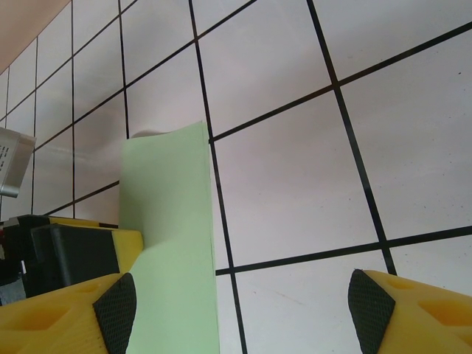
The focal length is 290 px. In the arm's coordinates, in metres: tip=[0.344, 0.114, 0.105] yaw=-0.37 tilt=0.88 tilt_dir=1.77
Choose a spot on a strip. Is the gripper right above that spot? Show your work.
Strip: at (173, 244)
Where the gripper would land: (329, 269)
Error right in the picture ≈ -0.124 m
Error up in the picture ≈ 0.018 m
Picture right, in the arm's axes = (cos(yaw), sin(yaw)) = (cos(-0.37), sin(-0.37)) = (0.932, -0.362)
Picture up, in the arm's axes = (-sin(yaw), cos(yaw)) = (0.362, 0.932)
Move = error right × picture right + error up × picture up = -0.124 × (0.932, -0.362) + 0.018 × (0.362, 0.932) = (-0.109, 0.062) m
New position = tip + move = (0.344, 0.114) + (-0.109, 0.062) = (0.235, 0.176) m
Length of the move = √((-0.109)² + 0.062²) = 0.125 m
Lined up (within 0.02 m)? 0.125 ≥ 0.02, so no
